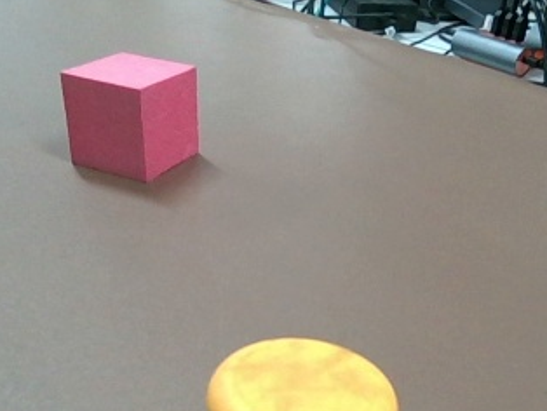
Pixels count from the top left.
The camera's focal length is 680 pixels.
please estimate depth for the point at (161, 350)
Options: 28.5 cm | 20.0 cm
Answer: 28.5 cm
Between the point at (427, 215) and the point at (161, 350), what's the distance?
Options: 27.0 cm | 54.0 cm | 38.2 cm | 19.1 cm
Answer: 19.1 cm
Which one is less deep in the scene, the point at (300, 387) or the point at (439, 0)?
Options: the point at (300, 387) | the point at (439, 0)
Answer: the point at (300, 387)
